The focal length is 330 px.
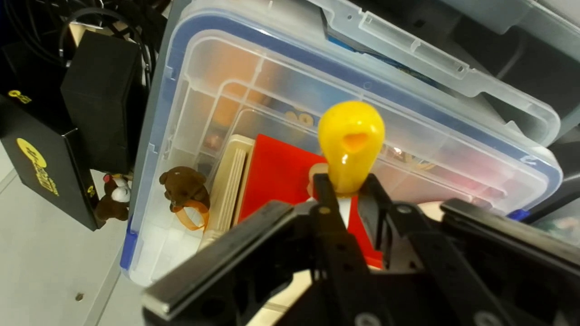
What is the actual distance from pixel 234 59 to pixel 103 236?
3.458ft

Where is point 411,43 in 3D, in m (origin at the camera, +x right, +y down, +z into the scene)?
(0.109, -0.106, 0.297)

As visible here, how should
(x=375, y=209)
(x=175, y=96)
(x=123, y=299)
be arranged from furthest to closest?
(x=123, y=299) > (x=175, y=96) > (x=375, y=209)

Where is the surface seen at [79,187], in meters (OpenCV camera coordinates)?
(-0.284, 0.034, 0.451)

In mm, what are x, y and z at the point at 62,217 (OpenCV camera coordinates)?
(-726, 174, 1067)

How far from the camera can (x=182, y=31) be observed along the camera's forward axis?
9.41 inches

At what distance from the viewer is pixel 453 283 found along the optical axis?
81mm

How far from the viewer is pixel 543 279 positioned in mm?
95

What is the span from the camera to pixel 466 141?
28.9 cm

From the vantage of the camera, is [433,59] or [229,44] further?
[433,59]

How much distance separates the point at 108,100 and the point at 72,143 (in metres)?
0.095

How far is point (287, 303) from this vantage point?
25.9 centimetres

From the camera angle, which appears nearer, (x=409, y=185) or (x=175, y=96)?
(x=175, y=96)

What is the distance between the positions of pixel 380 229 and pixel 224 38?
0.175 m

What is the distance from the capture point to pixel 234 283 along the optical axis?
0.093 metres

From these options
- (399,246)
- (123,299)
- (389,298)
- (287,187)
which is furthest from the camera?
(123,299)

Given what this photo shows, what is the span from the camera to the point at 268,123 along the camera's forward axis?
0.289 metres

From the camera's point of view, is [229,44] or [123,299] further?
[123,299]

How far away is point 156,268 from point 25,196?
0.875 meters

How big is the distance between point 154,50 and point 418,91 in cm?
28.7

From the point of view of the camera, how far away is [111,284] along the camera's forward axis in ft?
3.410

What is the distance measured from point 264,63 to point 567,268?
20.8 cm

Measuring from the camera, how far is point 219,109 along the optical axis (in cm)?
27.9
